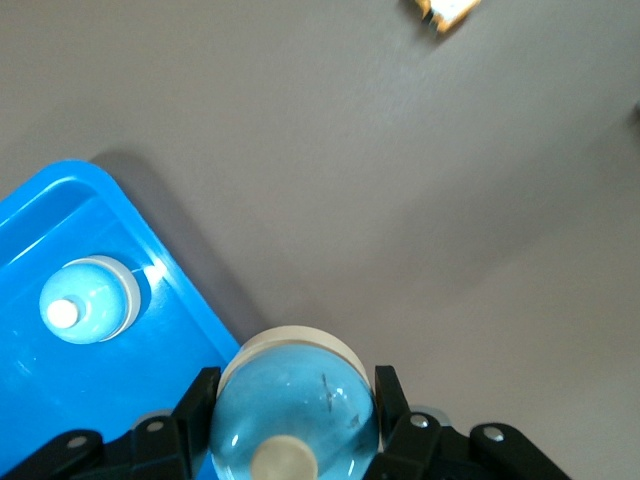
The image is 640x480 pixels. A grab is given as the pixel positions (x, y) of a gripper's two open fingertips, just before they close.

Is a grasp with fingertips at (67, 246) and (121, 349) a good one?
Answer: Yes

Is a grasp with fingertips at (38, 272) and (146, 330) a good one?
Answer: Yes

